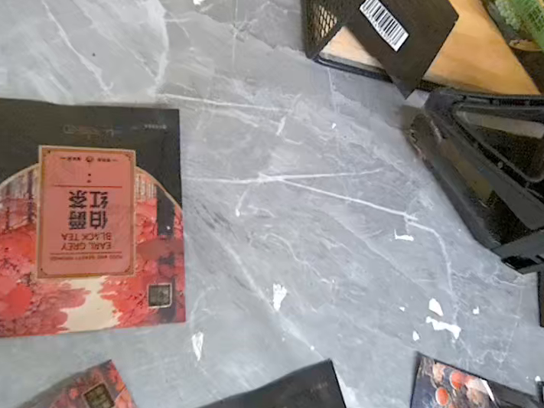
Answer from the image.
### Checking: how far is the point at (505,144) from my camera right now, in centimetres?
26.5 cm

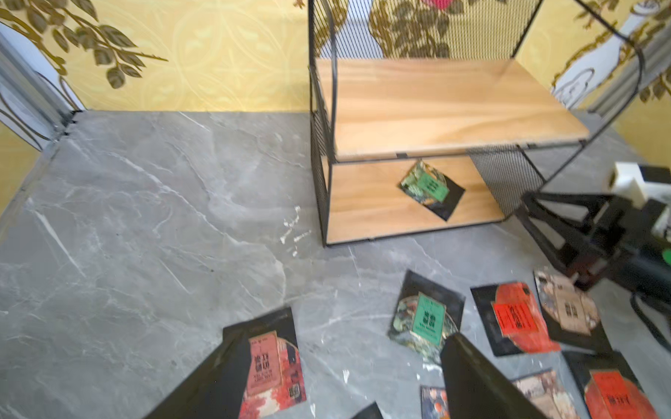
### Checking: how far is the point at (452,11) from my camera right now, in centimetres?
41.8 cm

